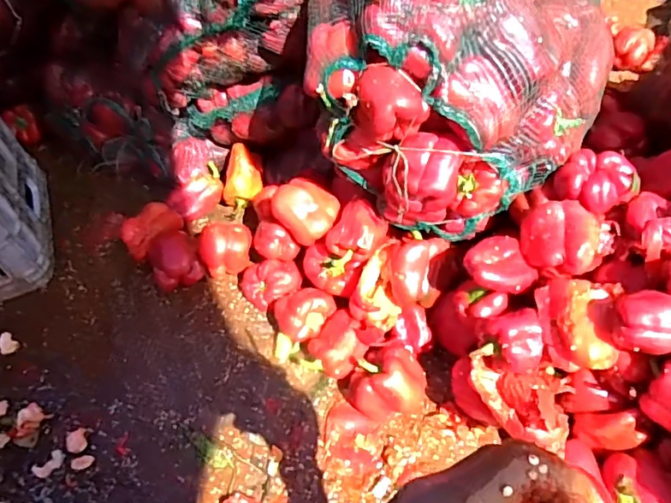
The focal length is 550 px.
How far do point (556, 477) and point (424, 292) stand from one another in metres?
0.566

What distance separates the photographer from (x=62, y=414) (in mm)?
821

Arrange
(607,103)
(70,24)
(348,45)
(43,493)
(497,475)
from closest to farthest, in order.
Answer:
1. (497,475)
2. (348,45)
3. (43,493)
4. (607,103)
5. (70,24)

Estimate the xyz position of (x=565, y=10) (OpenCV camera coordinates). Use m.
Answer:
(0.300, -0.315, 0.714)

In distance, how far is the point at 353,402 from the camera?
761 mm

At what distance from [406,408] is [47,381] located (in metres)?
0.561

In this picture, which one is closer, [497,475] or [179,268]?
[497,475]

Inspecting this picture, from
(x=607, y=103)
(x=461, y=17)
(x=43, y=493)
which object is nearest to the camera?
(x=461, y=17)

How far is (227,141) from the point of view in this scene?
1.064 m

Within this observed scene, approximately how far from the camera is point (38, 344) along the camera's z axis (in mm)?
906

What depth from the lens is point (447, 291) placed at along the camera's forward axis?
0.826m

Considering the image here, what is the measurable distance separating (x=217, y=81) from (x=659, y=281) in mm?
744

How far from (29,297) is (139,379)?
11.47 inches

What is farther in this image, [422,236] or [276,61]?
[276,61]

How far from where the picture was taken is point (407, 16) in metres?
0.598

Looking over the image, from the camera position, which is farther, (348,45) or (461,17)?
(348,45)

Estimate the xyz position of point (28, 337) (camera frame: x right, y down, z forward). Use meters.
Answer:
(-0.513, 0.144, 0.914)

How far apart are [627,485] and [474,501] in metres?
0.062

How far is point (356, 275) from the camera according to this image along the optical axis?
812mm

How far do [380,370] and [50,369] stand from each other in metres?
0.532

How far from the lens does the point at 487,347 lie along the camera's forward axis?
0.679 m

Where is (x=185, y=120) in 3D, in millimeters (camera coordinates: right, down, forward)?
(-292, -256, 1063)

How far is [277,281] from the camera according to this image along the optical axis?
88.4 centimetres
